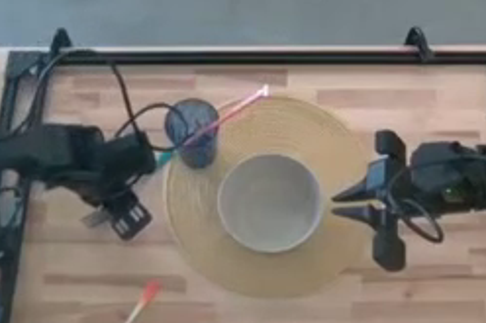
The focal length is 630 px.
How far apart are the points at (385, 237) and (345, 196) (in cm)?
10.5
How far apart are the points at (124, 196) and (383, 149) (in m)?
0.41
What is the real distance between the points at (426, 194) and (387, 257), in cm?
9.4
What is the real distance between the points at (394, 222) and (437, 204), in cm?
6.3
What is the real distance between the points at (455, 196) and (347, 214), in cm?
16.8
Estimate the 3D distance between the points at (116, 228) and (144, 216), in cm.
4.6
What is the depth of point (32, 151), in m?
0.78
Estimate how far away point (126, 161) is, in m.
0.86
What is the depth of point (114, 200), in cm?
97.2
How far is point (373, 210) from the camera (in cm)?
83.5
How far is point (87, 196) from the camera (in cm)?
92.3
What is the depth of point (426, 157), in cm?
73.1
